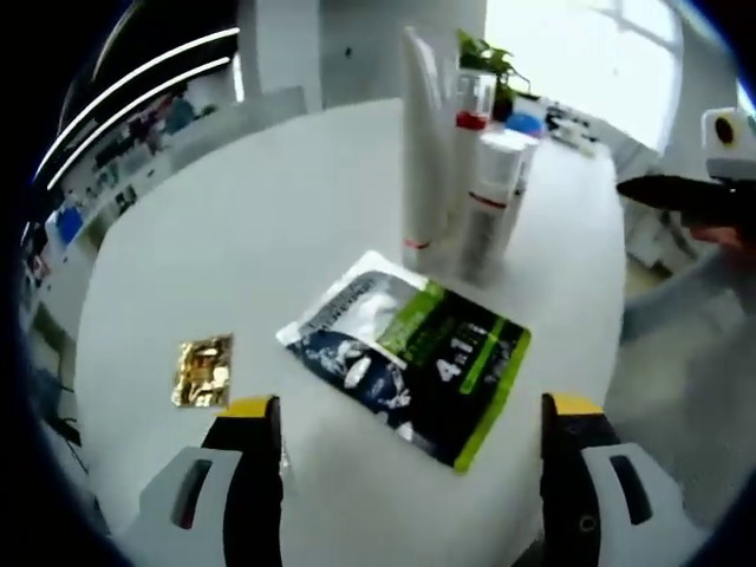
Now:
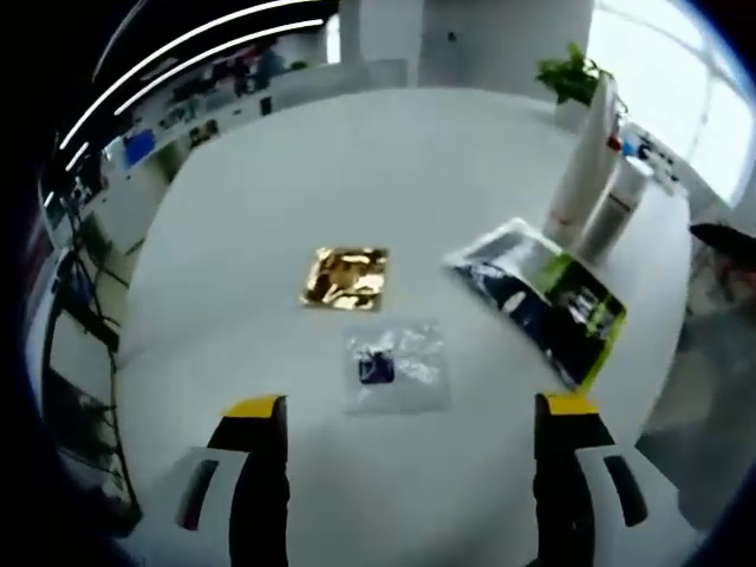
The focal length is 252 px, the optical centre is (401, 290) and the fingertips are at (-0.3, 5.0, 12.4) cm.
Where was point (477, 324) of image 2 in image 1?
[315, 408]
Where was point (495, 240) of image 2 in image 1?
[341, 291]
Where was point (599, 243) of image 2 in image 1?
[475, 259]
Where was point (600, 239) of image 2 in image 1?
[474, 253]
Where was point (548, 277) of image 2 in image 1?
[405, 325]
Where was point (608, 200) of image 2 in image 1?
[471, 201]
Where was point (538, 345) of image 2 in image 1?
[389, 425]
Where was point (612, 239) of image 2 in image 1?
[494, 247]
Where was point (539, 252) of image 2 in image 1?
[394, 293]
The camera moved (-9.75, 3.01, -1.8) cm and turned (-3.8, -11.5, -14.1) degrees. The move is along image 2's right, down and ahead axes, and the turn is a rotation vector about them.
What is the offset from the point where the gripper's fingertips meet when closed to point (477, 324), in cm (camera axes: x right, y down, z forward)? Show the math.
In image 1: (315, 408)
Lens distortion: too large to triangulate
Estimated depth: about 17.5 cm
Right of the camera: about 5.5 cm
Down from the camera: about 2.4 cm
Offset = (right, down, depth) - fingertips = (5.5, 2.4, 17.5) - (-0.3, 5.0, 12.4) = (5.8, -2.6, 5.1) cm
Is that point where the fingertips would close? no
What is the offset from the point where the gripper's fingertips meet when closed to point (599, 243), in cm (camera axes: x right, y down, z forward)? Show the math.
In image 1: (475, 259)
Lens distortion: too large to triangulate
Estimated depth: about 19.1 cm
Right of the camera: about 19.9 cm
Down from the camera: about -4.7 cm
Offset = (right, down, depth) - fingertips = (19.9, -4.7, 19.1) - (-0.3, 5.0, 12.4) = (20.2, -9.7, 6.7) cm
Is that point where the fingertips would close? no
